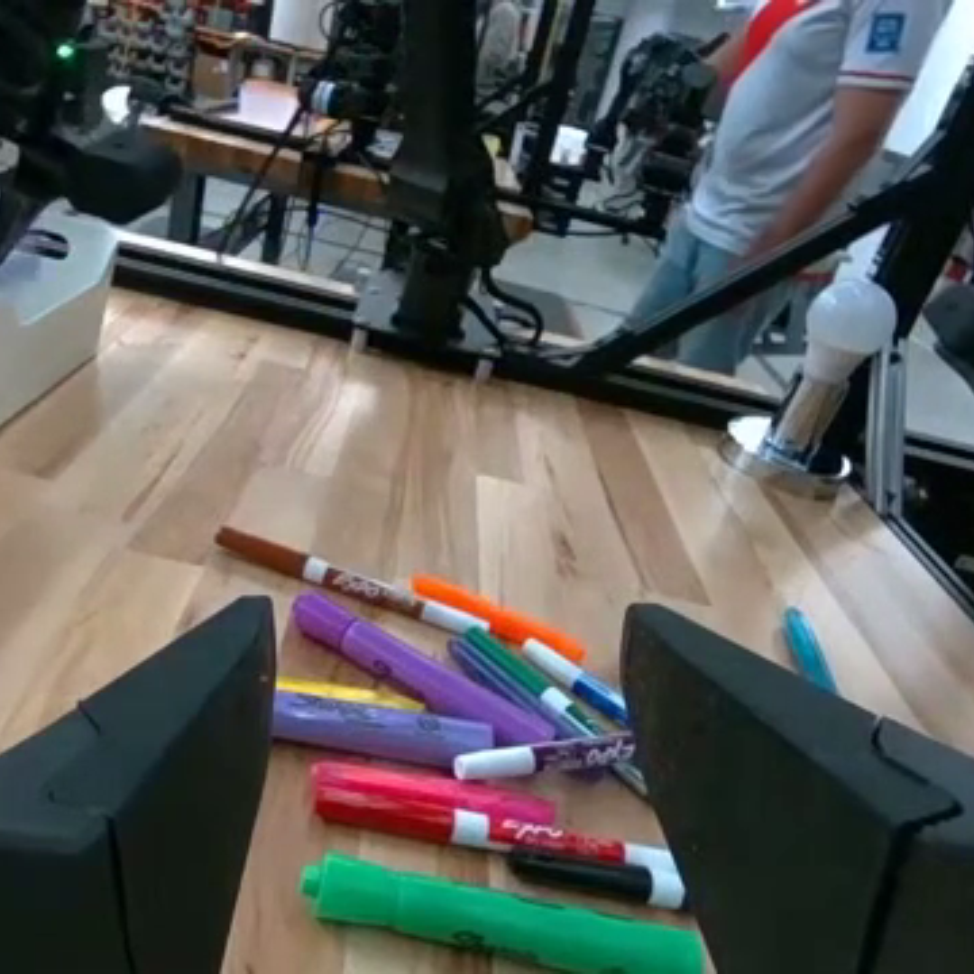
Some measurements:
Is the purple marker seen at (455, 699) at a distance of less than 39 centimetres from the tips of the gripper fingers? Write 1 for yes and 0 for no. 1
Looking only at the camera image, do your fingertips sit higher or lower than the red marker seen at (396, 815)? higher
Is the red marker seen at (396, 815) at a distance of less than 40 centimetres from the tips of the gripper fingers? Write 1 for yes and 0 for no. 1
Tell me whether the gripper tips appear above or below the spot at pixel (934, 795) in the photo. above
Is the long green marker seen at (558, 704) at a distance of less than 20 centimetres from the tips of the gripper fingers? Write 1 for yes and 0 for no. 0
